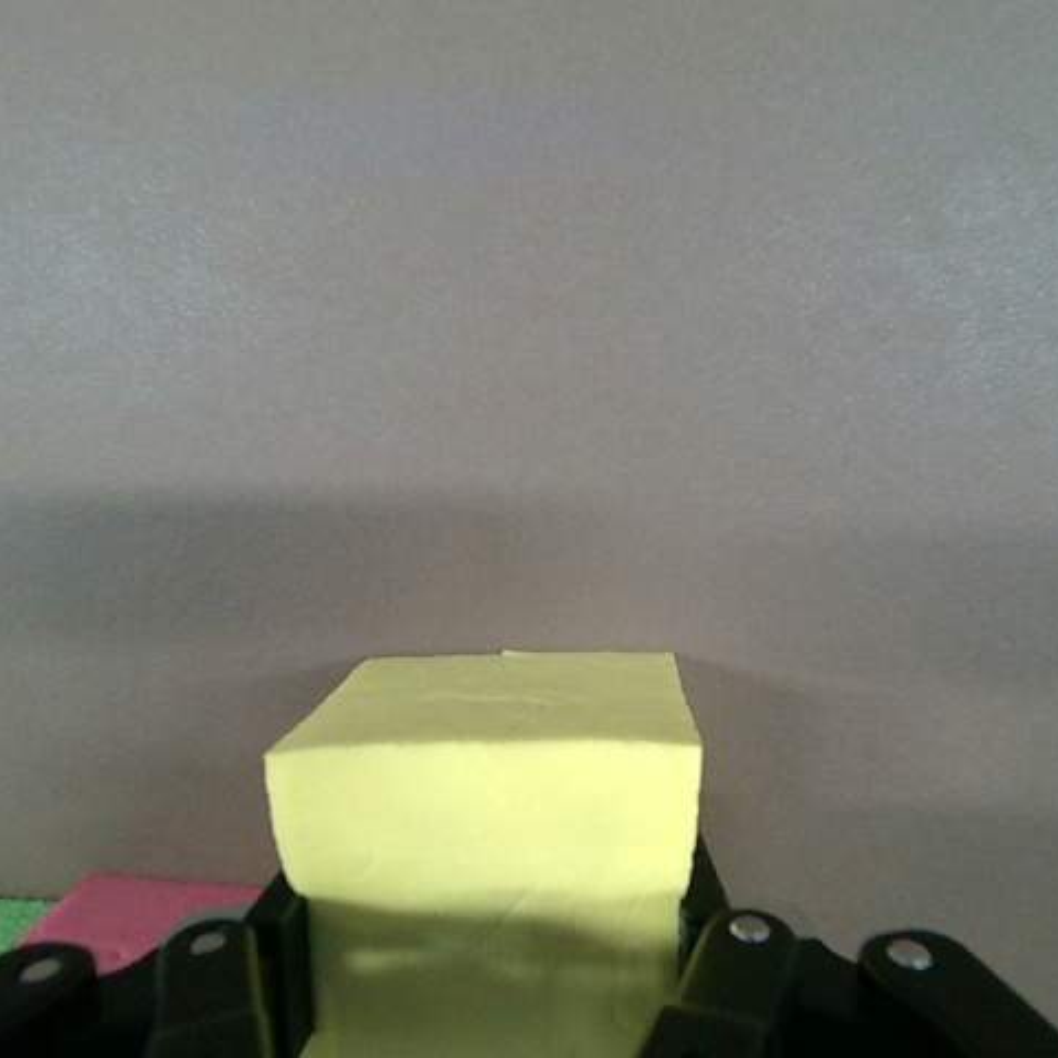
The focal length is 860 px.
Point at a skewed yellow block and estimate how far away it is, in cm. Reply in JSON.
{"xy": [486, 814], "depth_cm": 12.1}
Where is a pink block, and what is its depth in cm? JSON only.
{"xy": [113, 915], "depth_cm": 18.1}
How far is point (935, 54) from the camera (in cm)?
16.1
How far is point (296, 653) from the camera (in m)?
0.185
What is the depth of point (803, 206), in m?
0.166
